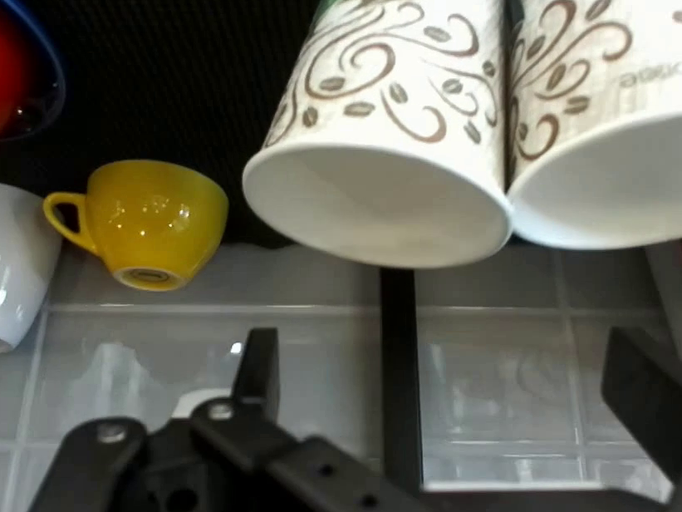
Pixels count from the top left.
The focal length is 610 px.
Can I get the width of the yellow cup at (156, 222) (metres)? Answer: Around 0.090m
Measure the straight-line distance from the yellow cup at (156, 222) to the patterned paper cup at (385, 97). Answer in metres. Answer: Around 0.247m
